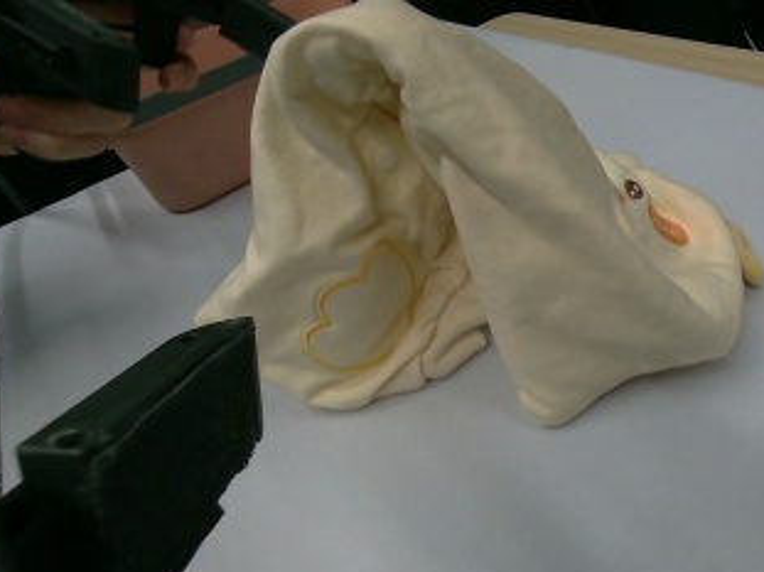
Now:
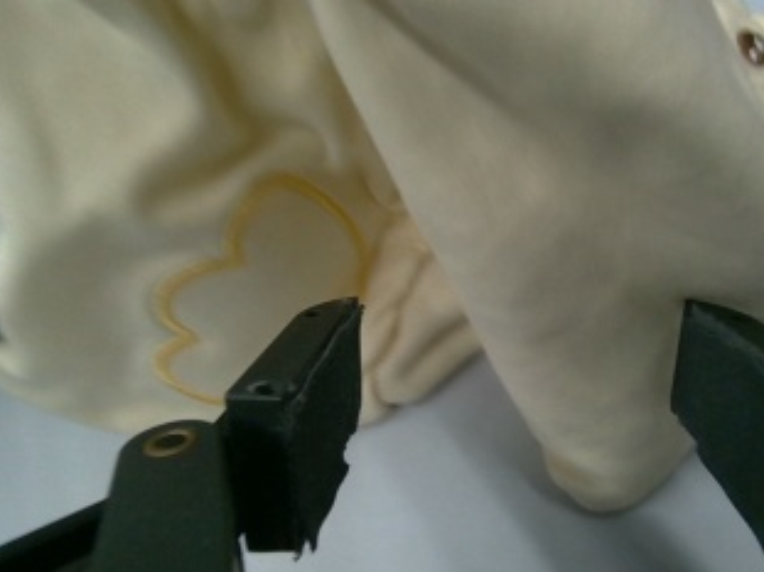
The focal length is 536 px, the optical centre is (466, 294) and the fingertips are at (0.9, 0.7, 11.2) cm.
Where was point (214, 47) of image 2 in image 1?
[372, 179]
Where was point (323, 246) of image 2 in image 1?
[397, 282]
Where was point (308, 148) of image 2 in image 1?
[400, 227]
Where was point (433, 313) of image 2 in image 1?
[457, 323]
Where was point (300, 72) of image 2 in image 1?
[407, 191]
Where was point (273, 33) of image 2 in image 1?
[398, 173]
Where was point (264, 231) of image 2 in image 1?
[376, 268]
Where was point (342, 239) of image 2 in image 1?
[407, 280]
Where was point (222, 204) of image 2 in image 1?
[363, 250]
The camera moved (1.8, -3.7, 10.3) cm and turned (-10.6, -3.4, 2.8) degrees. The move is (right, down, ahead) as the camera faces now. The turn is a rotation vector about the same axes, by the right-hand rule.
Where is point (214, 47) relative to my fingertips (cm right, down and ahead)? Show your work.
Match in image 1: (372, 179)
Lens distortion: small
With the camera's turn undone = (372, 179) rotated by (10.6, 3.4, -2.8) degrees = (392, 76)
Parallax in x = 392 - 214 = 178 px
Pixels from centre = 392 - 466 = -74 px
Depth = (focal length * move right - pixels from centre * move ahead) / parallax = (536 * 1.8 - (-74) * 10.3) / 178 = (964.8 - (-762.2)) / 178 = 1727 / 178 = 9.7 cm
Right of the camera = (x - centre x) * depth / focal length = (214 - 466) * 9.7 / 536 = -4.6 cm
Down from the camera = (y - centre y) * depth / focal length = (47 - 294) * 9.7 / 536 = -4.5 cm
Offset = (right, down, depth) - fingertips = (-4.6, -4.5, 9.7) - (0.9, 0.7, 11.2) = (-5.5, -5.2, -1.5) cm
If I closed now, would that point be between the fingertips? no
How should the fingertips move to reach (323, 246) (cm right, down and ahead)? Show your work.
Match in image 1: (397, 282)
Lens distortion: small
With the camera's turn undone = (397, 282) rotated by (10.6, 3.4, -2.8) degrees = (425, 184)
Parallax in x = 425 - 323 = 102 px
Pixels from centre = 425 - 466 = -41 px
Depth = (focal length * move right - pixels from centre * move ahead) / parallax = (536 * 1.8 - (-41) * 10.3) / 102 = (964.8 - (-422.3)) / 102 = 1387.1 / 102 = 13.6 cm
Right of the camera = (x - centre x) * depth / focal length = (323 - 466) * 13.6 / 536 = -3.6 cm
Down from the camera = (y - centre y) * depth / focal length = (246 - 294) * 13.6 / 536 = -1.2 cm
Offset = (right, down, depth) - fingertips = (-3.6, -1.2, 13.6) - (0.9, 0.7, 11.2) = (-4.5, -1.9, 2.4) cm
If I closed now, would that point be between the fingertips? no
